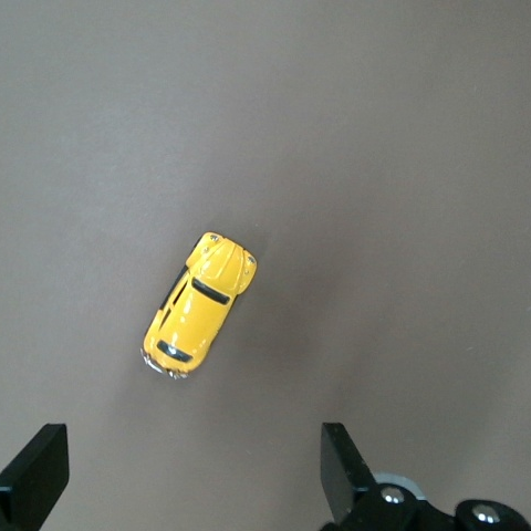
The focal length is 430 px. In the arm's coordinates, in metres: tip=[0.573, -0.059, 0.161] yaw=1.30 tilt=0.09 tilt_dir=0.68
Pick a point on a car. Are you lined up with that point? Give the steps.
Car: pixel (198, 303)
Where the gripper would land: (193, 334)
Gap right in the picture: about 0.005 m
Gap up in the picture: about 0.021 m
Picture right, in the arm's axes = (cos(yaw), sin(yaw)) = (cos(1.30), sin(1.30)) = (0.267, 0.964)
Picture up, in the arm's axes = (-sin(yaw), cos(yaw)) = (-0.964, 0.267)
Move = gap right * picture right + gap up * picture up = 0.005 * (0.267, 0.964) + 0.021 * (-0.964, 0.267) = (-0.019, 0.010) m
Goal = tip + move = (0.573, -0.059) + (-0.019, 0.010) = (0.554, -0.049) m
Distance to move = sqrt((-0.019)^2 + 0.010^2) = 0.021 m
Lined up (within 0.02 m)? 0.021 >= 0.02, so no
